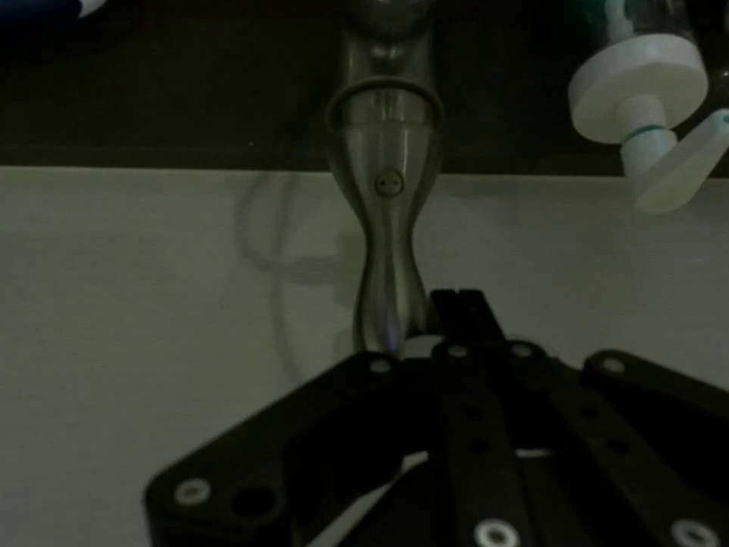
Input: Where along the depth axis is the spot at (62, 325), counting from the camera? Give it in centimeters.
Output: I'd say 31.9 cm.
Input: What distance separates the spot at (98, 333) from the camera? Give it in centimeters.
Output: It's roughly 31.8 cm from the lens.
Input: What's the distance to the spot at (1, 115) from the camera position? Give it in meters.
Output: Estimated at 0.346 m.
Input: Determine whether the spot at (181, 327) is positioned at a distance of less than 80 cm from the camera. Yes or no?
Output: Yes
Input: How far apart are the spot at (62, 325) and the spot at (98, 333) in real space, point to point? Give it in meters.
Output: About 0.022 m apart.
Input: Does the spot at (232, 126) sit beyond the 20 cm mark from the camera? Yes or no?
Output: Yes
